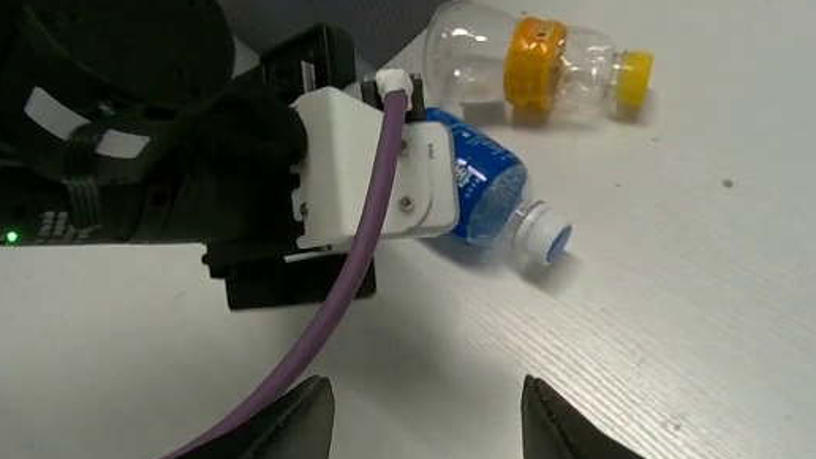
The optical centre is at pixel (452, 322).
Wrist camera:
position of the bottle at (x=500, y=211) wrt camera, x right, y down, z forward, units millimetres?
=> (29, -68, 379)
